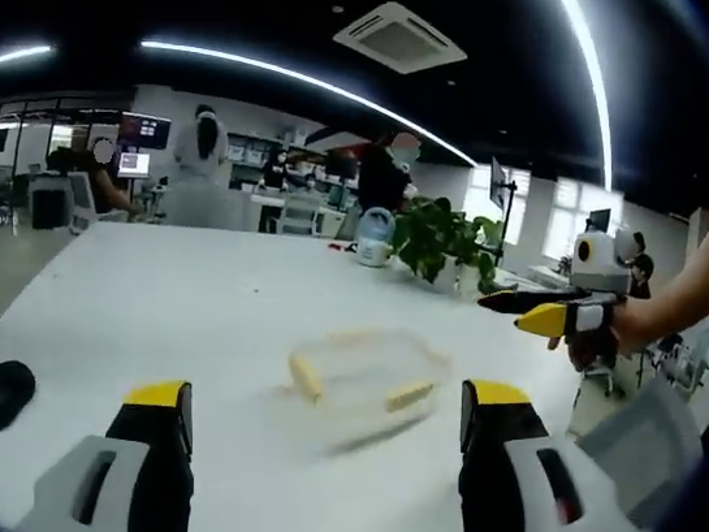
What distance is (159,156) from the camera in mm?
2753

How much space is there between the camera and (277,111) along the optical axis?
211.84 inches

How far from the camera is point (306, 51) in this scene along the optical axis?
9.303 feet

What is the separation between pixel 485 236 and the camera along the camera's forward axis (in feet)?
2.772

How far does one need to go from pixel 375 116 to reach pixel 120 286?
236.63 inches

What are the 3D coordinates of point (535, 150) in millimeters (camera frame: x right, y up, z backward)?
(3566, 2187, -4160)

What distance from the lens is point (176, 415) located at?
2.61 inches

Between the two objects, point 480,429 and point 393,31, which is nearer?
point 480,429

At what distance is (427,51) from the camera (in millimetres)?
2176

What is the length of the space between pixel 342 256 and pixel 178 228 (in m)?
0.649

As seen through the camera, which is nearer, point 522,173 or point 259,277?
point 259,277

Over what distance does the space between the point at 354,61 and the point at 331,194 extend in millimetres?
2408

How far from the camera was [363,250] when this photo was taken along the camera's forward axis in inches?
39.76

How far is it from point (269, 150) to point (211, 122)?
12.234 ft

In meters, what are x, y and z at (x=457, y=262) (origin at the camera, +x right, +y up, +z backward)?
(0.330, 0.011, -0.842)

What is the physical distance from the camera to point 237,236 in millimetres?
986

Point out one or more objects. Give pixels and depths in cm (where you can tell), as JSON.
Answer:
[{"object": "white table", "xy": [150, 306], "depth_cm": 35.8}, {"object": "potted plant", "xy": [442, 243], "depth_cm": 79.9}, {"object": "grey chair", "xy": [638, 442]}, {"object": "clear plastic container", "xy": [364, 377]}, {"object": "bottle", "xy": [374, 236], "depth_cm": 99.4}]

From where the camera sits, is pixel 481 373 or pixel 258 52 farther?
pixel 258 52
